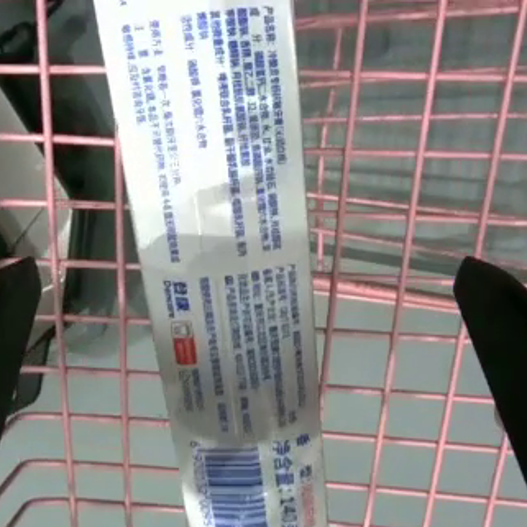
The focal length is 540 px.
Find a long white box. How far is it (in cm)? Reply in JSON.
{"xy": [214, 247], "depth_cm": 12.4}
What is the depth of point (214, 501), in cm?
14.8
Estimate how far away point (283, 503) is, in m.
0.147
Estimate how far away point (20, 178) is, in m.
0.572
